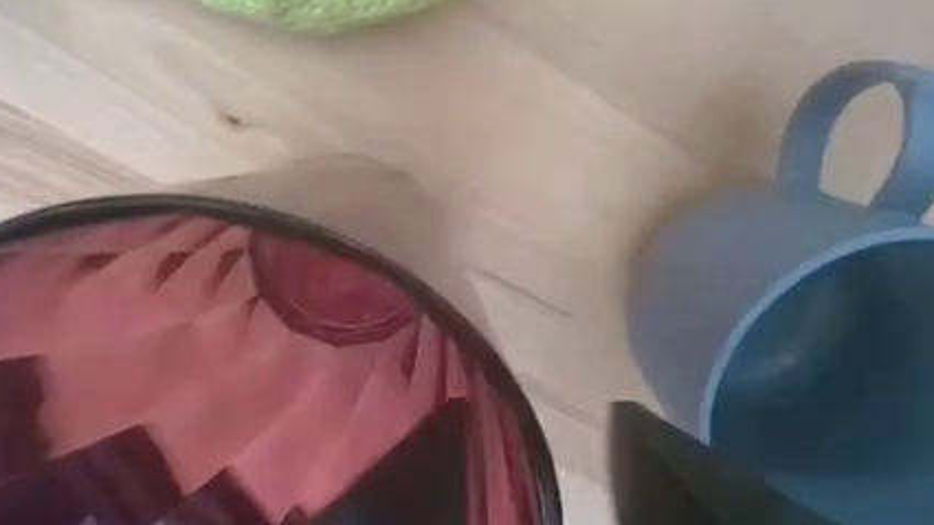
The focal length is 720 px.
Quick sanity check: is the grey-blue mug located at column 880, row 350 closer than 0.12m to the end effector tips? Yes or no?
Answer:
No.
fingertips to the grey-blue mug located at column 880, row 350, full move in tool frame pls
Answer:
Right by 0.112m / down by 0.035m / forward by 0.105m.
